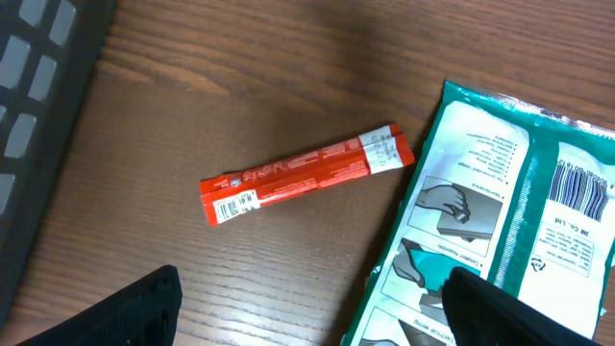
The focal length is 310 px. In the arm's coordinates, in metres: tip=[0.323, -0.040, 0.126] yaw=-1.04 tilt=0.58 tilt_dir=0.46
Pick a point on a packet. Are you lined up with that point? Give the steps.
Packet: pixel (251, 188)
Spot straight below the gripper: (298, 241)
Error right in the image ~ -0.035 m
Error up in the image ~ 0.038 m
Image right, in the arm's axes = (cos(yaw), sin(yaw)) = (cos(-1.04), sin(-1.04)) = (0.506, -0.862)
Image up, in the arm's axes = (-sin(yaw), cos(yaw)) = (0.862, 0.506)
Move = error right * image right + error up * image up = -0.035 * (0.506, -0.862) + 0.038 * (0.862, 0.506) = (0.015, 0.049) m
New position = tip + move = (0.323, -0.040) + (0.015, 0.049) = (0.338, 0.009) m
Length of the move = sqrt(0.015**2 + 0.049**2) = 0.051 m
Lined up (within 0.02 m)? 0.051 >= 0.02, so no
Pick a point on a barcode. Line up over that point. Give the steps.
Barcode: pixel (578, 186)
Spot straight below the gripper: (298, 241)
Error right in the image ~ 0.182 m
Error up in the image ~ 0.039 m
Image right, in the arm's axes = (cos(yaw), sin(yaw)) = (cos(-1.04), sin(-1.04)) = (0.506, -0.862)
Image up, in the arm's axes = (-sin(yaw), cos(yaw)) = (0.862, 0.506)
Move = error right * image right + error up * image up = 0.182 * (0.506, -0.862) + 0.039 * (0.862, 0.506) = (0.126, -0.137) m
New position = tip + move = (0.323, -0.040) + (0.126, -0.137) = (0.449, -0.177) m
Length of the move = sqrt(0.126**2 + (-0.137)**2) = 0.186 m
Already lined up (within 0.02 m)? 0.186 >= 0.02, so no
